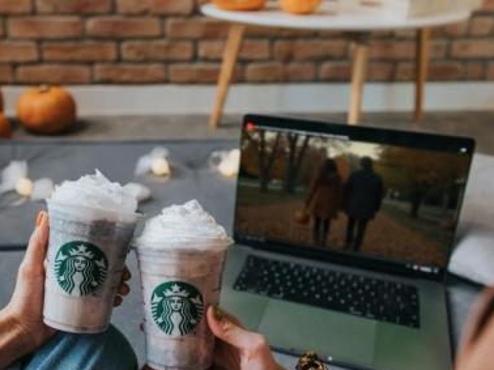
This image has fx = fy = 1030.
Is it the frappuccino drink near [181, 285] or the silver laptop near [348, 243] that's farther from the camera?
The silver laptop.
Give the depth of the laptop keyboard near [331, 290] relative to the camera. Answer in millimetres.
Roughly 1480 mm.
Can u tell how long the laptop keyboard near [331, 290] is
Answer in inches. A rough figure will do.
Roughly 10 in.
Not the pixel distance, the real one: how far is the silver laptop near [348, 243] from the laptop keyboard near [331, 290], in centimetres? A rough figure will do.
Roughly 10 cm.
